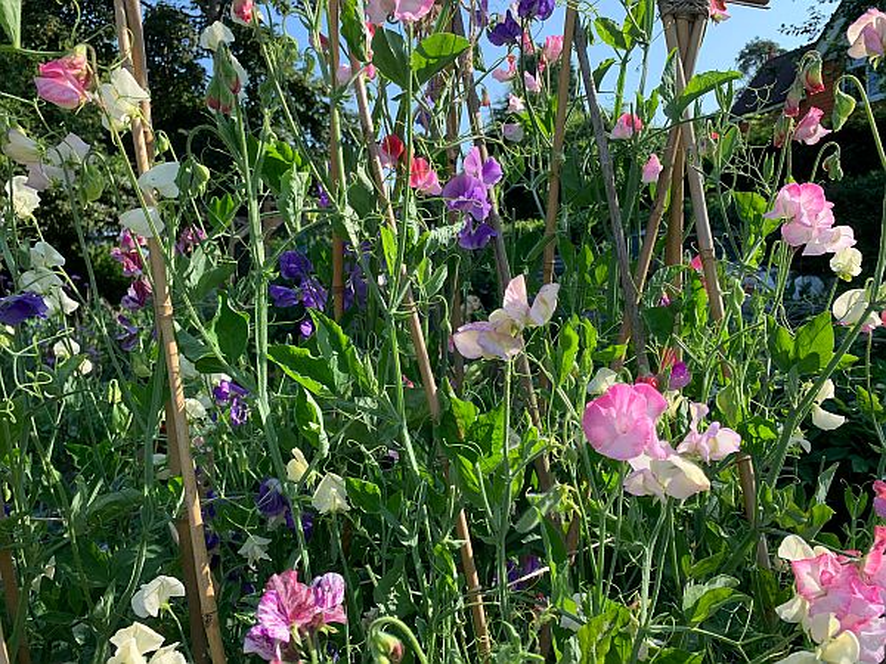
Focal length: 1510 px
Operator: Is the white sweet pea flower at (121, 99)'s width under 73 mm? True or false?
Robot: True
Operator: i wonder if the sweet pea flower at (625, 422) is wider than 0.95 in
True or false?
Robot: True
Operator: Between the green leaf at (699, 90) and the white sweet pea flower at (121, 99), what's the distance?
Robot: About 400 mm
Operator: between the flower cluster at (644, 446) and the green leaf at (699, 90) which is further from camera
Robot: The green leaf
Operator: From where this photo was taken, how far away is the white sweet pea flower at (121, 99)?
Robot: About 890 mm
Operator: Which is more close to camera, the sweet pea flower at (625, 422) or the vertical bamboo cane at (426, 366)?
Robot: The sweet pea flower
